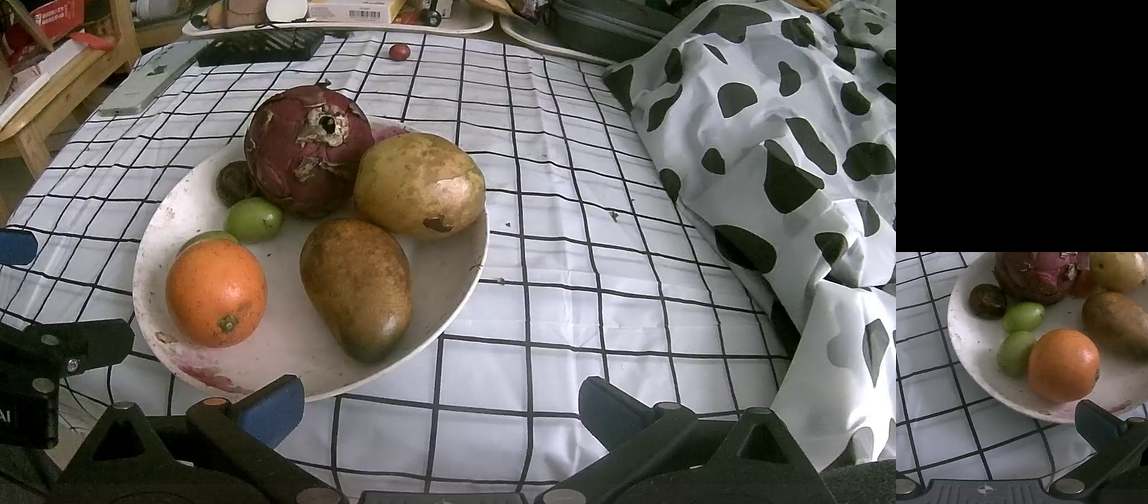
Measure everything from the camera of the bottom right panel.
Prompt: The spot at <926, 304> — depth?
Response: I'd estimate 26.7 cm.

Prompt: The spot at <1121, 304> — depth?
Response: I'd estimate 22.1 cm.

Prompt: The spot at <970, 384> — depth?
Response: I'd estimate 22.9 cm.

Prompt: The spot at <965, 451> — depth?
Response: I'd estimate 20.3 cm.

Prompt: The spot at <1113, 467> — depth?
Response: I'd estimate 7.3 cm.

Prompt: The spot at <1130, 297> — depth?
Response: I'd estimate 26.3 cm.

